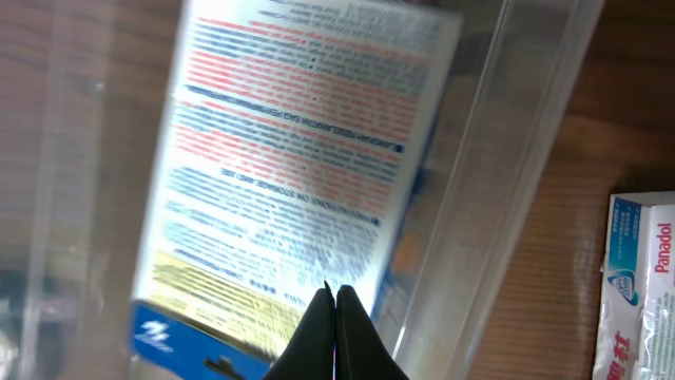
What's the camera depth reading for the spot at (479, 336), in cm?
18.4 centimeters
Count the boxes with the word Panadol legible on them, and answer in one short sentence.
There is one box with the word Panadol legible on it.
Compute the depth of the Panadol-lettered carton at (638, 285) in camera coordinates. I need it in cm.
15.7 centimeters
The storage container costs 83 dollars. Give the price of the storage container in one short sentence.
The storage container costs 83 dollars.
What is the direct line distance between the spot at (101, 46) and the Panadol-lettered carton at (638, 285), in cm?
27.4 centimeters
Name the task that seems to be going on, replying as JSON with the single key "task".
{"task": "moving packaged items into or out of a clear plastic bin"}
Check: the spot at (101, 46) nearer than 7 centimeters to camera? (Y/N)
N
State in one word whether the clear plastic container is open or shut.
Open
